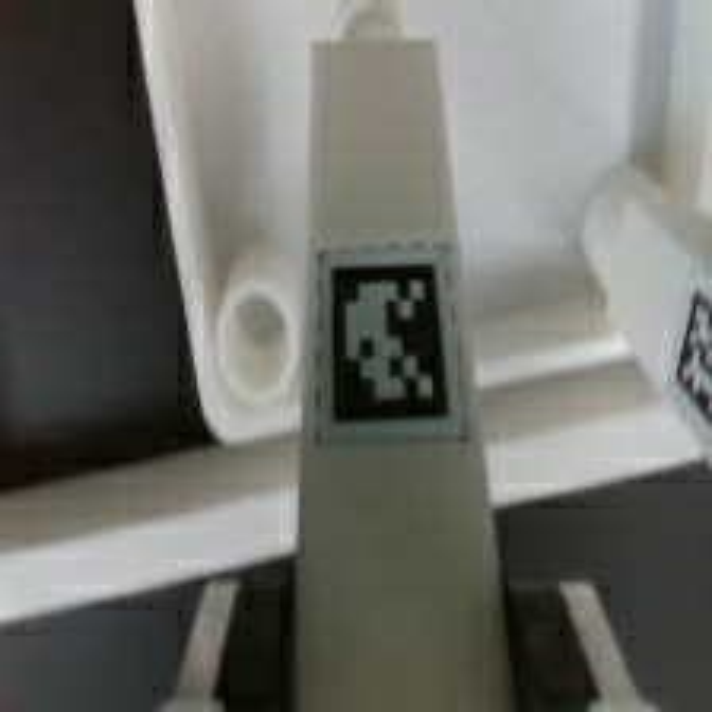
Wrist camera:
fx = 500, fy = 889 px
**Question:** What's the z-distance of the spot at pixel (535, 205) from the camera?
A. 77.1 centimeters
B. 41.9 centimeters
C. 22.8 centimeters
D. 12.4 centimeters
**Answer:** C

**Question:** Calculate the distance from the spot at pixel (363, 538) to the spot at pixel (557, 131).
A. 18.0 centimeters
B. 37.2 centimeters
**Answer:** A

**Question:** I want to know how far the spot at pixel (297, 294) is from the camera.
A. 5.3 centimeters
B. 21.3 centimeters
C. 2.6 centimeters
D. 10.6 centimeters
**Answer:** B

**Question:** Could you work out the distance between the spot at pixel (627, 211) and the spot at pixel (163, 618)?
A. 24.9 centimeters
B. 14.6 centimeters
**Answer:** A

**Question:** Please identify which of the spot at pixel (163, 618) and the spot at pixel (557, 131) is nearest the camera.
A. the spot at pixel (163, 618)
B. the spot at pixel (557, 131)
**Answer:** B

